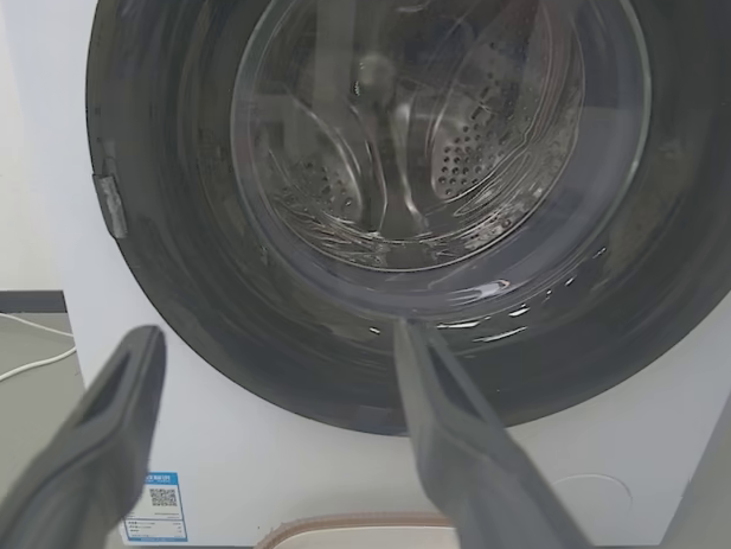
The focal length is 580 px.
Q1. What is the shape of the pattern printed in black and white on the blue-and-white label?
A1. Square

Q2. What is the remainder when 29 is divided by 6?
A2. The remainder is 5.

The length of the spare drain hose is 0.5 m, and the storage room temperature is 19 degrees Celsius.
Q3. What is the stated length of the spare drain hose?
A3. The stated length of the spare drain hose is 0.5 m.

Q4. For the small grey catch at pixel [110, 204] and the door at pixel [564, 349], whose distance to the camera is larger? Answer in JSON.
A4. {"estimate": "door"}

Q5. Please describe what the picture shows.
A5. The picture shows two dark gripper fingers in front of a white front-loading washing machine with a closed, dark-rimmed round door.

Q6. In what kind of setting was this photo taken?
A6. Indoors, in front of an appliance

